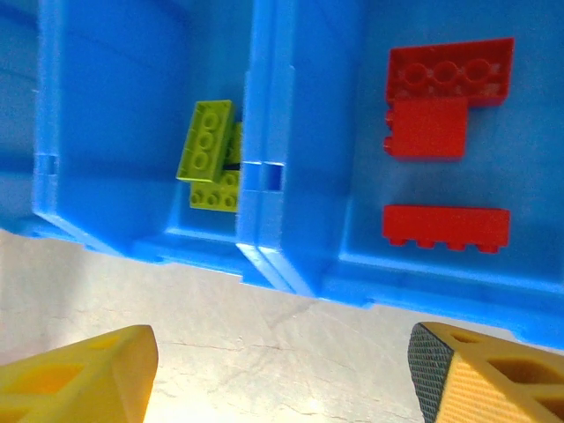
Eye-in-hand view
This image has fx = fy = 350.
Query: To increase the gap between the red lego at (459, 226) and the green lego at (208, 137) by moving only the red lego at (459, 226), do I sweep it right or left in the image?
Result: Right.
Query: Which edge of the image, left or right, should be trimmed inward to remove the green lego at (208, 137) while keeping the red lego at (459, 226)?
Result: Left.
